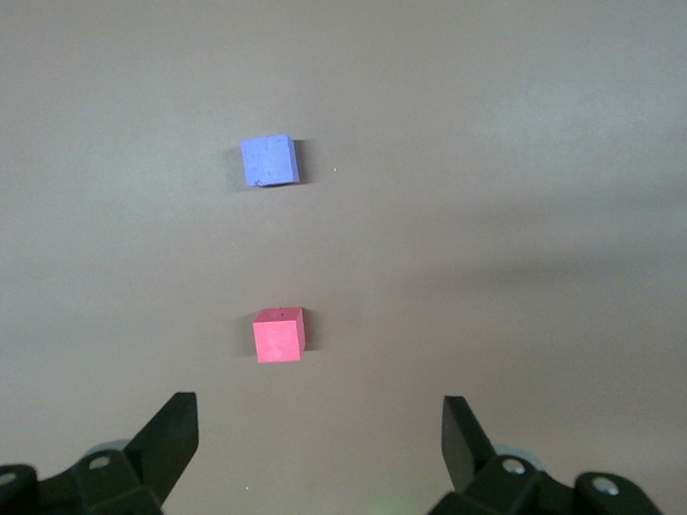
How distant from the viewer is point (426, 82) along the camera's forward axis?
0.56 metres

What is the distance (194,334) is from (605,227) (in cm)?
62.7

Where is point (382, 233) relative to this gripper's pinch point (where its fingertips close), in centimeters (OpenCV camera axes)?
(6.2, -10.4, 43.7)

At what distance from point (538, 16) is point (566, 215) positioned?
269 millimetres

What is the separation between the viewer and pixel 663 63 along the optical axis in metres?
0.55

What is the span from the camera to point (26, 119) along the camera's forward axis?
1.902ft

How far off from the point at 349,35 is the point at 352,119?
0.11 meters

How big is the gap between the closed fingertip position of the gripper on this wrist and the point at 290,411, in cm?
52.7

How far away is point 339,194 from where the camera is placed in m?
0.59

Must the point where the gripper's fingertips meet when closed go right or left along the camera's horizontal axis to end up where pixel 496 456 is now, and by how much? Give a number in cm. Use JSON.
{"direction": "right", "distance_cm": 5.2}

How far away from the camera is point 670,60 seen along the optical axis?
55.2cm

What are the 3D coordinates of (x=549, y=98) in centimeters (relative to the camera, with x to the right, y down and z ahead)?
(27.6, -22.4, 56.3)

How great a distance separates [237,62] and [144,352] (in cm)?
45.0

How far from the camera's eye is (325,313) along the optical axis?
0.62 meters

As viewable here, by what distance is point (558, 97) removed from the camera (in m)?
0.56

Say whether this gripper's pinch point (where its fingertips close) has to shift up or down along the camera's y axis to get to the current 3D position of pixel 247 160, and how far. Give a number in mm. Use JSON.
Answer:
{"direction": "up", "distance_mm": 192}

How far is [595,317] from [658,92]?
322 mm

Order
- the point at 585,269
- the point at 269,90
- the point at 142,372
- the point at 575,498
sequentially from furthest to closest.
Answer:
1. the point at 142,372
2. the point at 585,269
3. the point at 269,90
4. the point at 575,498

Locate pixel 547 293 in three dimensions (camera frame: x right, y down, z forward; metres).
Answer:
(0.298, 0.046, 0.613)

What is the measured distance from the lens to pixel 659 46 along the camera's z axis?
550 millimetres

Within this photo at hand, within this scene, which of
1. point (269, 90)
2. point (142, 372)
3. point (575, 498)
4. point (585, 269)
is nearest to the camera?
point (575, 498)

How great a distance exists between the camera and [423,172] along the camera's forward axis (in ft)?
1.92

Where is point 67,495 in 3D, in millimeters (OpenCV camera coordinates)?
(-67, 56, 98)

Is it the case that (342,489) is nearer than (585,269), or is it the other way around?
(585,269)

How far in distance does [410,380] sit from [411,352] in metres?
0.05

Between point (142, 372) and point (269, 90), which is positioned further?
point (142, 372)

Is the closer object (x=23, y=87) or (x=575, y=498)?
(x=575, y=498)
